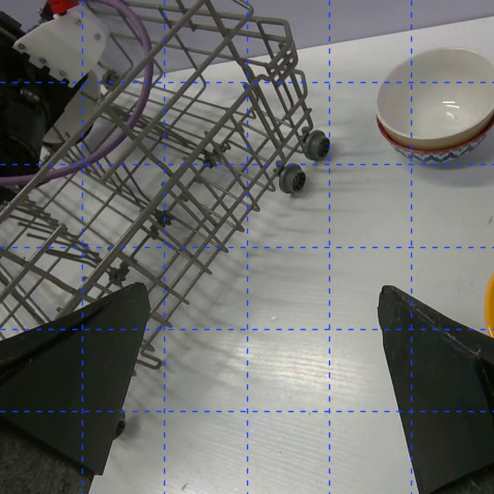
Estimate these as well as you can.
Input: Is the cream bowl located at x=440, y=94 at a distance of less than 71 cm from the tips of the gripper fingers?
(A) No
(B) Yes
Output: (B) Yes
